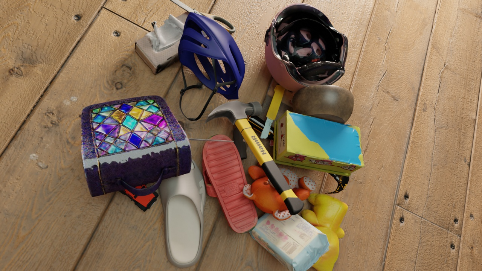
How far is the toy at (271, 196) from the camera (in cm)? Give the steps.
Endpoints: (247, 170), (310, 193)
Real span ≈ 16.3 cm
Span in pixels = √((310 - 247)² + (193 - 170)²) = 67 px
Focal length ≈ 350 px
Distance from the camera = focal length · real span / span in pixels = 350 · 16.3 / 67 = 85.1 cm
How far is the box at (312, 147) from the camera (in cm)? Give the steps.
Endpoints: (274, 136), (362, 153)
Real span ≈ 23.0 cm
Span in pixels = √((362 - 274)² + (153 - 136)²) = 90 px
Distance from the camera = focal length · real span / span in pixels = 350 · 23.0 / 90 = 89.4 cm
